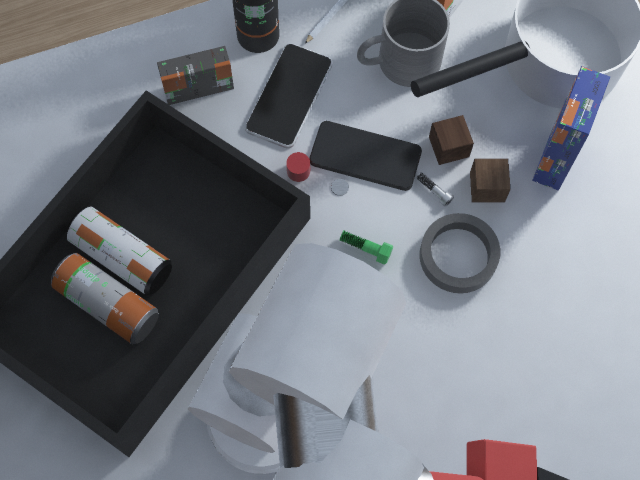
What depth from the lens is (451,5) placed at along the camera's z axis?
1.465 m

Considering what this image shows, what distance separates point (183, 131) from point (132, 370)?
0.315 m

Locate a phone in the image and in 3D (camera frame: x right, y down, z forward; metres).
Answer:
[365, 155], at (0.061, -0.113, 1.413)

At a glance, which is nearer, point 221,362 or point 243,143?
point 221,362

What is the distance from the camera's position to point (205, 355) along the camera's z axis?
4.321ft

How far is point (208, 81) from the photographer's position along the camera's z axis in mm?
1418

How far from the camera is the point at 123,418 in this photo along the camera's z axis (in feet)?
4.232

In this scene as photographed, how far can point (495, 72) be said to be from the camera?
1.469 m

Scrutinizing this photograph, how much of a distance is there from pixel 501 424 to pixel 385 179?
351 millimetres

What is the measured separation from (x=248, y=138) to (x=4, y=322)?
39.8 centimetres

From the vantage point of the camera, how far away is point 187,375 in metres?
1.295

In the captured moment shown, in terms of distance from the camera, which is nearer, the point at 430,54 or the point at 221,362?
the point at 221,362

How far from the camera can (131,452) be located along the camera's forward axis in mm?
1272

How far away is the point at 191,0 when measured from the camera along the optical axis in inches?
99.84

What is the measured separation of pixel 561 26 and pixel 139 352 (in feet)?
2.420

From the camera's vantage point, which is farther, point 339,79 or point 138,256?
point 339,79

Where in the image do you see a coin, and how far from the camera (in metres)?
(339,187), 1.403 metres

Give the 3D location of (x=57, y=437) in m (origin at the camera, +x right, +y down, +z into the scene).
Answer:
(-0.319, 0.240, 1.284)

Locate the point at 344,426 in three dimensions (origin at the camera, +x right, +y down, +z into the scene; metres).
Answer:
(0.018, 0.139, 0.790)
